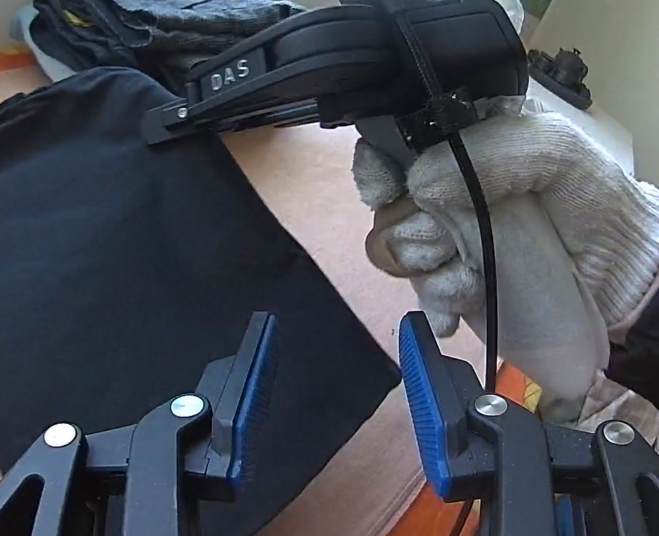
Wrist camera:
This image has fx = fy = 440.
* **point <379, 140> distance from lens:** 5.7 in
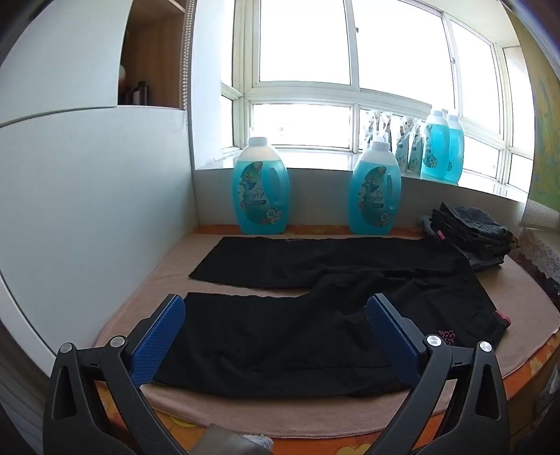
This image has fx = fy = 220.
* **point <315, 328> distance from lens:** 11.1 in
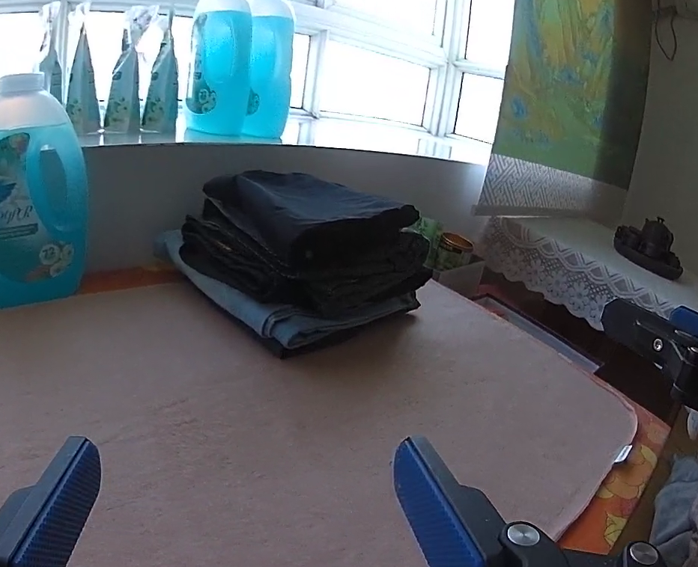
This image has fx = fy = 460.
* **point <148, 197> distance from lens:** 22.1 in
